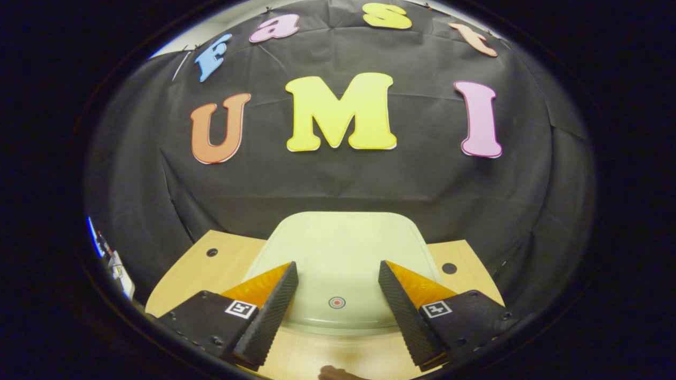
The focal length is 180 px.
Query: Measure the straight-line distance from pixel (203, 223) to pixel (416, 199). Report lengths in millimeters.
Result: Roughly 987 mm
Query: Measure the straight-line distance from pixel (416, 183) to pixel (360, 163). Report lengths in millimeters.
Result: Roughly 191 mm
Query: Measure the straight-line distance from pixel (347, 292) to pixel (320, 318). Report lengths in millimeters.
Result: Roughly 42 mm
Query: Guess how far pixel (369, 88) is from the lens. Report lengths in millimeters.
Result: Roughly 430 mm
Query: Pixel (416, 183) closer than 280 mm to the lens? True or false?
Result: False
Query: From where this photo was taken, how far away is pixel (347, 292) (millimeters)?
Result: Roughly 138 mm
